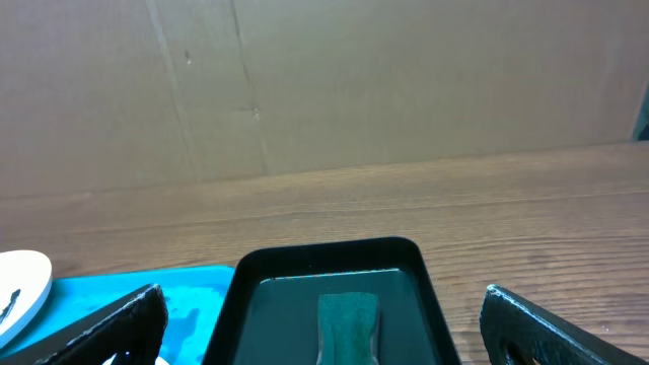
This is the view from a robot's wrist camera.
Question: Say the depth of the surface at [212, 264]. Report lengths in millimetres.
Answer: It's 418 millimetres away.

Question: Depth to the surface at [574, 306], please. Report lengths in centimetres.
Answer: Maybe 29.2 centimetres.

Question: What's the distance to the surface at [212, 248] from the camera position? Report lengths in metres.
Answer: Maybe 0.449 metres.

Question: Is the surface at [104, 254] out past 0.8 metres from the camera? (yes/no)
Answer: no

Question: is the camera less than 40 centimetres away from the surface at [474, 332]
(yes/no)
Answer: yes

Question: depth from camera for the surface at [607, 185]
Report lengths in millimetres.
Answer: 465 millimetres or so.

